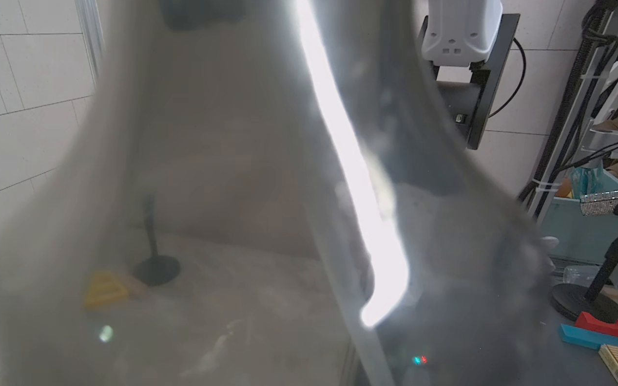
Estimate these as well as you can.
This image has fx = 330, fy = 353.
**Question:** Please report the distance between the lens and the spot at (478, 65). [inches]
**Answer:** approximately 15.0 inches

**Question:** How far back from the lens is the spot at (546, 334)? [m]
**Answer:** approximately 0.622 metres

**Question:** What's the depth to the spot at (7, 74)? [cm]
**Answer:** approximately 59.3 centimetres

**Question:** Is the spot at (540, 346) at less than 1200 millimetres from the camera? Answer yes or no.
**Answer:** yes

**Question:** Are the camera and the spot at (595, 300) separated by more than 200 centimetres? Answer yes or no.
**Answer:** no

